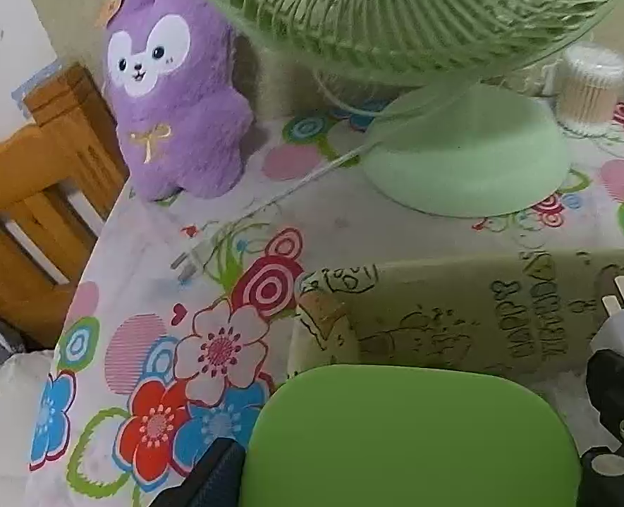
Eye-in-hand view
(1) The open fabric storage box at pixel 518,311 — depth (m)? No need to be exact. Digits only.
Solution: 0.16
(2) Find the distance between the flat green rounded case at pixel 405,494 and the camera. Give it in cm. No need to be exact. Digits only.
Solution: 9
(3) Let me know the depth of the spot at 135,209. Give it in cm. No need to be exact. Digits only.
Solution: 41
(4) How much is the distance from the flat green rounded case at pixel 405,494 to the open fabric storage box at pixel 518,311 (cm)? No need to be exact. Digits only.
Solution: 10
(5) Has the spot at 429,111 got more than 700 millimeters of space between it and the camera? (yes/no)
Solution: no
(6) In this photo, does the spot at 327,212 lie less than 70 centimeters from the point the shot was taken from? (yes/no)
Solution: yes
